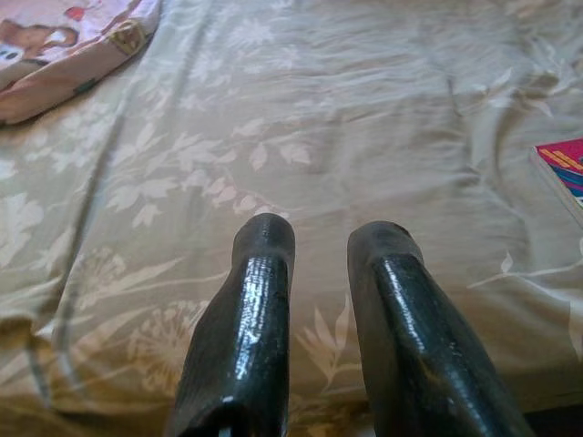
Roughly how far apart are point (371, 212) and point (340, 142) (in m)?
0.102

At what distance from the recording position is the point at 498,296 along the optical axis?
0.279 metres

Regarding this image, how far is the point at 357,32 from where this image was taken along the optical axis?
1.786 feet

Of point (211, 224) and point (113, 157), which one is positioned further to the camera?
point (113, 157)

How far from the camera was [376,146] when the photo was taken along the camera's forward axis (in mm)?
389

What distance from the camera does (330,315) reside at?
11.41 inches

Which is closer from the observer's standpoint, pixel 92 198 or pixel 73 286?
pixel 73 286

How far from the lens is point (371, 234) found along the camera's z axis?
0.089 meters

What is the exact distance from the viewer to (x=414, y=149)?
1.239 feet

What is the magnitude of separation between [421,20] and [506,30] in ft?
0.385

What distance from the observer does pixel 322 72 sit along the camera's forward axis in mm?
491

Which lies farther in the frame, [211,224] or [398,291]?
[211,224]

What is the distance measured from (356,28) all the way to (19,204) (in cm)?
50.4

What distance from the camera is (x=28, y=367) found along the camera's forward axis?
30.2 cm

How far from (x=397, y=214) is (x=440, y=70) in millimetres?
236

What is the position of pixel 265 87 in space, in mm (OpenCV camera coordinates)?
(-34, -172, 486)

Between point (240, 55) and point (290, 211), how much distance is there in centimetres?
31.3

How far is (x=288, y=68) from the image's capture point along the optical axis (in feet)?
1.663

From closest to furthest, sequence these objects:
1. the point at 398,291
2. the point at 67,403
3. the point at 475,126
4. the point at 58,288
the point at 398,291 < the point at 67,403 < the point at 58,288 < the point at 475,126

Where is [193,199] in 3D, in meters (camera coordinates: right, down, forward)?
(-0.101, -0.018, 0.379)

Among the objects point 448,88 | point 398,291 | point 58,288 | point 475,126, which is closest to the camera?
point 398,291

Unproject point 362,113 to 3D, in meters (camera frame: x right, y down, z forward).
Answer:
(0.082, -0.120, 0.425)

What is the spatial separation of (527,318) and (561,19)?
0.450 metres
